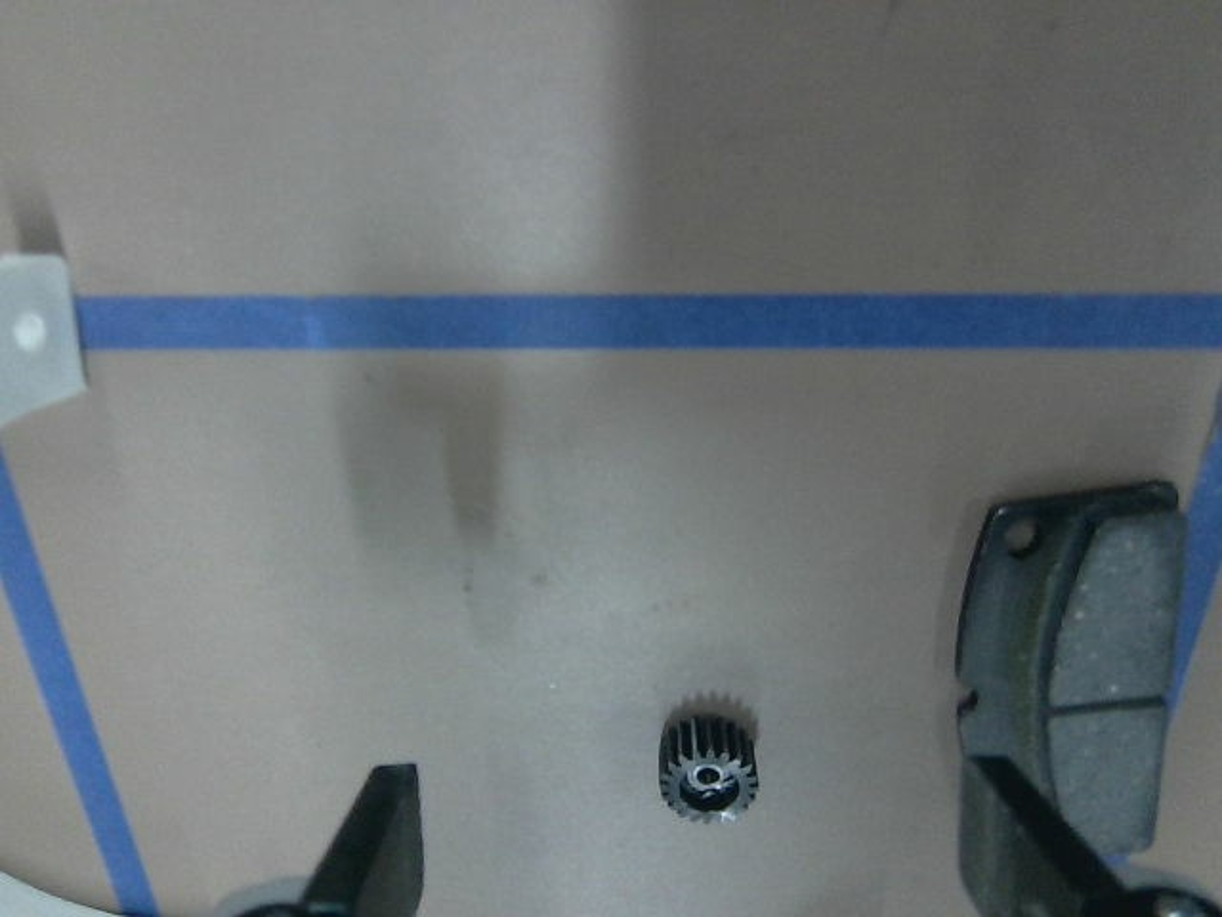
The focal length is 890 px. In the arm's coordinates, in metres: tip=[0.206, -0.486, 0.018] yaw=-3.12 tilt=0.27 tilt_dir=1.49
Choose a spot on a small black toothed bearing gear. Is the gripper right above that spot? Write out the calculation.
Small black toothed bearing gear: pixel (707, 755)
Where the gripper would land: (678, 664)
Error right in the image ≈ 0.007 m
Error up in the image ≈ -0.017 m
Image right, in the arm's axes = (cos(yaw), sin(yaw)) = (cos(-3.12), sin(-3.12)) = (-1.000, -0.022)
Image up, in the arm's axes = (-sin(yaw), cos(yaw)) = (0.022, -1.000)
Move = error right × image right + error up × image up = 0.007 × (-1.000, -0.022) + (-0.017) × (0.022, -1.000) = (-0.007, 0.017) m
Target = tip + move = (0.206, -0.486) + (-0.007, 0.017) = (0.199, -0.469) m
Distance to move = √((-0.007)² + 0.017²) = 0.018 m
Lined up (within 0.02 m)? 0.018 < 0.02, so yes
